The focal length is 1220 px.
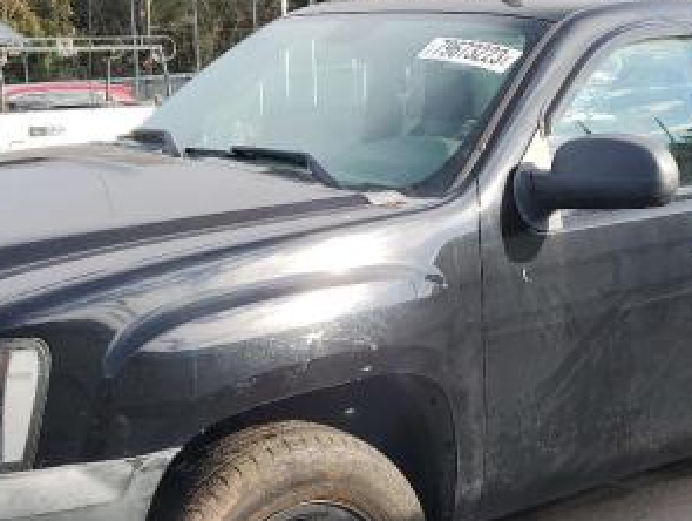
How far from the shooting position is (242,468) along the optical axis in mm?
2789

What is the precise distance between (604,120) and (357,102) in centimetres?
74

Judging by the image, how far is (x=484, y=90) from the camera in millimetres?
3524

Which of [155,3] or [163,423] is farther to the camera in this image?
[155,3]

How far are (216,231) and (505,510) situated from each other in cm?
125

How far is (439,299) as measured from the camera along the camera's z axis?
3123mm

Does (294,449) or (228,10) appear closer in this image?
(294,449)

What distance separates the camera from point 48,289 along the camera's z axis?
2600 mm

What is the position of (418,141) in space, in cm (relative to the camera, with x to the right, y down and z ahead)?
(21, -33, 349)

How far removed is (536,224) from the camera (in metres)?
3.33

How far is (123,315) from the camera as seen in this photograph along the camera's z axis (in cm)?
263

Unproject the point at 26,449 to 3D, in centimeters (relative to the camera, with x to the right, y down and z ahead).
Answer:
(-66, 39, 253)

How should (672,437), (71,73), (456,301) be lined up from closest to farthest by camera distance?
(456,301) → (672,437) → (71,73)

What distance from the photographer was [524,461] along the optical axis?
11.3 ft

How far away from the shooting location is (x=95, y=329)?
2.59 meters

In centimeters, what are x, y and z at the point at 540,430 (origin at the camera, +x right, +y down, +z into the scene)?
(56, 48, 345)

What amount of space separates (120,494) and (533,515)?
2.23 metres

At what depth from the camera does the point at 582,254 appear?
3.45m

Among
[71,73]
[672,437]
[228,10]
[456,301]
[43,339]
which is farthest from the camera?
[228,10]

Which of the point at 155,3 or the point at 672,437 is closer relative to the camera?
the point at 672,437

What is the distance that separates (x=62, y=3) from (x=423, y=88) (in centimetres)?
6196

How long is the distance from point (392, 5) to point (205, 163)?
977 millimetres

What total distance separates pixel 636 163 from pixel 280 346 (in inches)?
41.7
